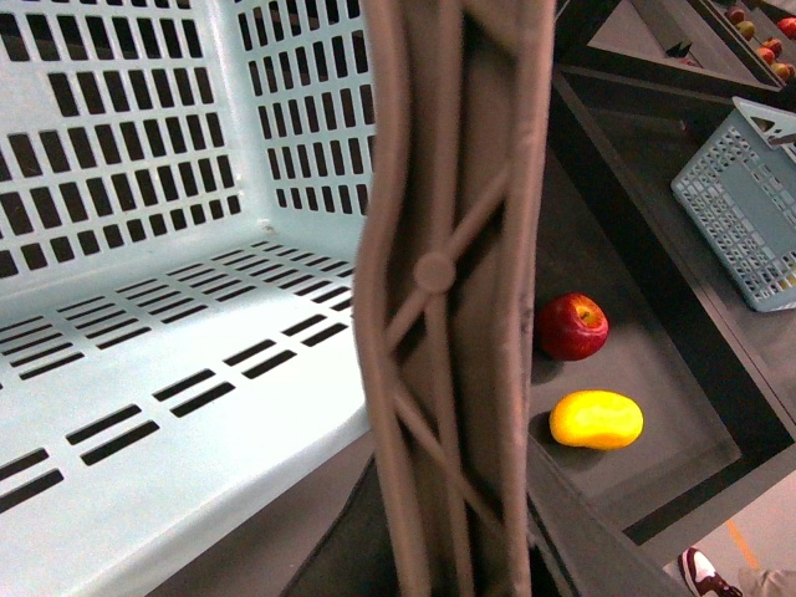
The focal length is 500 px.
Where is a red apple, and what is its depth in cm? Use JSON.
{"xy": [571, 325], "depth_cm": 56.6}
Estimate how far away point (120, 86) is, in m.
0.268
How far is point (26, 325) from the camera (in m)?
0.264
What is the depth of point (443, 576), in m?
0.068
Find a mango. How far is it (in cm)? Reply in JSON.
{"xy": [597, 419], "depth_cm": 51.7}
